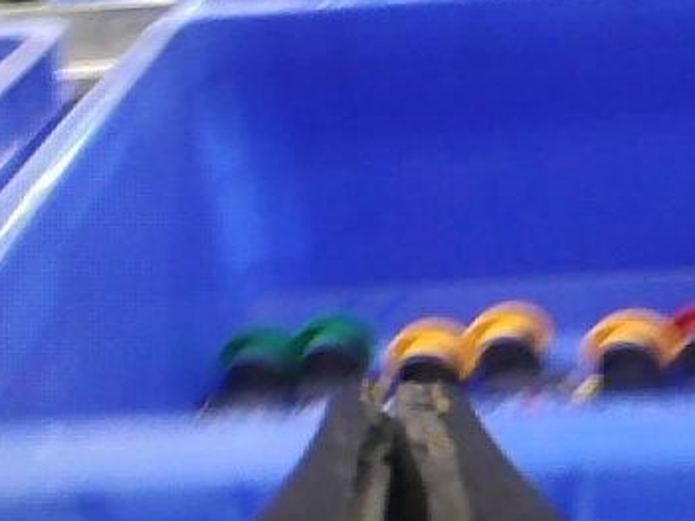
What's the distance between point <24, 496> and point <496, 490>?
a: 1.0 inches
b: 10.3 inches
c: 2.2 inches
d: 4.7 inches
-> d
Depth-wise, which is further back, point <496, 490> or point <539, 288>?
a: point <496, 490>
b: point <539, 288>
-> b
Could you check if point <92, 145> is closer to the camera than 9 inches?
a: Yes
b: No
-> b
